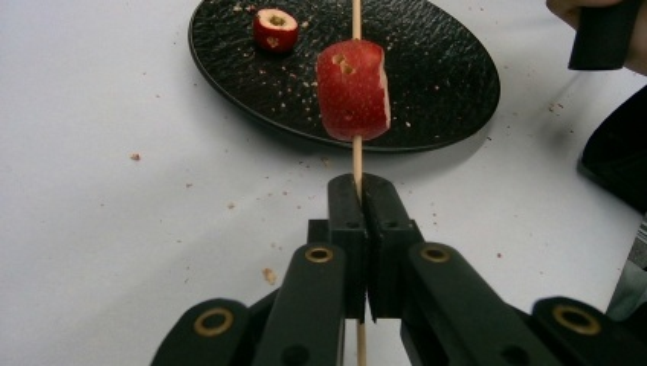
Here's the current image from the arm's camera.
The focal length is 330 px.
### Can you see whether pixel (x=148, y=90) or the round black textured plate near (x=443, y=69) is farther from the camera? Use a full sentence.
Comparing how far pixel (x=148, y=90) and the round black textured plate near (x=443, y=69) are from the camera, the farther is the round black textured plate near (x=443, y=69).

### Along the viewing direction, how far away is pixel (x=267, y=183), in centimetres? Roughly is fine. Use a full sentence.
Seen from the camera, pixel (x=267, y=183) lies at a depth of 17 cm.

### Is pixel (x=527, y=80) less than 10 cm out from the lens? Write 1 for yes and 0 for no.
0

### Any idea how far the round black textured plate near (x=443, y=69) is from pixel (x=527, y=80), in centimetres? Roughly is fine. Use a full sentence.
Pixel (x=527, y=80) lies at a distance from the round black textured plate near (x=443, y=69) of about 9 cm.

